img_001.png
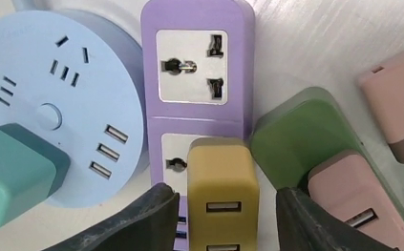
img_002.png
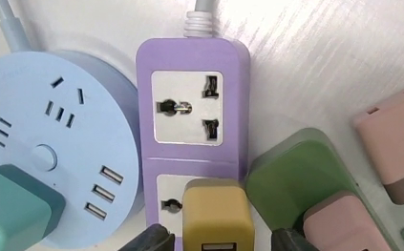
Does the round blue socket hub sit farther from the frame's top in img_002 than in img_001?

yes

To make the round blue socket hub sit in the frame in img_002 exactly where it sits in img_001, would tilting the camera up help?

no

